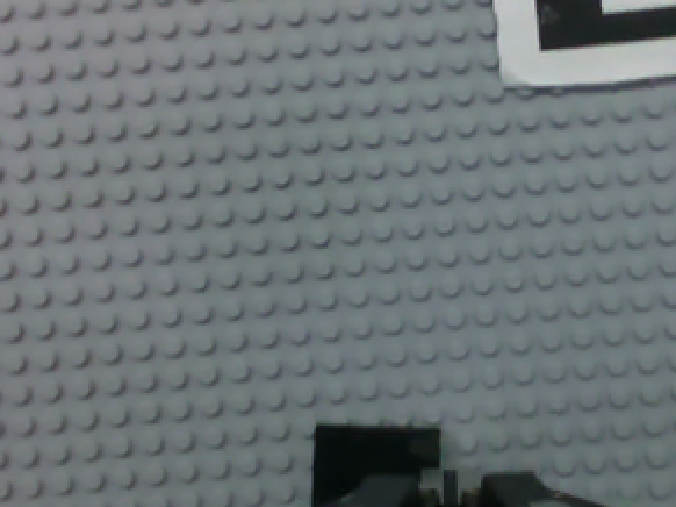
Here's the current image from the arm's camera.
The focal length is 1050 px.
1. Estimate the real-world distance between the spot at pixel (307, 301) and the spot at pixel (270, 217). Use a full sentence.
The actual distance between the spot at pixel (307, 301) and the spot at pixel (270, 217) is close to 2.3 cm.
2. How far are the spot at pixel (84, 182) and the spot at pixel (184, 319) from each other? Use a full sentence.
distance from the spot at pixel (84, 182) to the spot at pixel (184, 319) is roughly 4.3 cm
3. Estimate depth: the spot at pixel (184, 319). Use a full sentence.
The picture puts the spot at pixel (184, 319) at a depth of 27.5 cm.
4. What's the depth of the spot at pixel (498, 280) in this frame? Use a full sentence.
Seen from the camera, the spot at pixel (498, 280) lies at a depth of 26.4 cm.
